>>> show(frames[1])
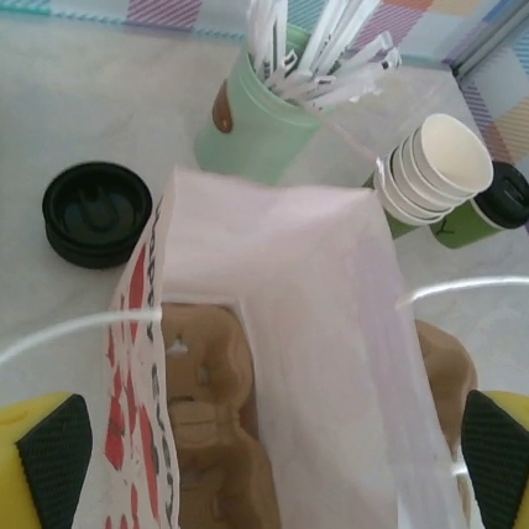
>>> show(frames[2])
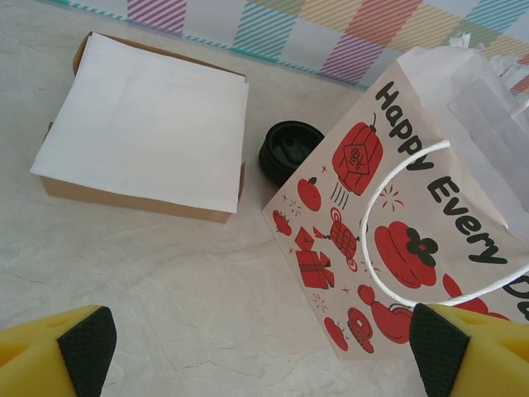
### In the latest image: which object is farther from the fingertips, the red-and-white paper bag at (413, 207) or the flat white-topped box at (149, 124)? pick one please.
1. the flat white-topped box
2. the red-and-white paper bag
1

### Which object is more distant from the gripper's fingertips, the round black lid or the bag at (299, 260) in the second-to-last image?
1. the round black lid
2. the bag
1

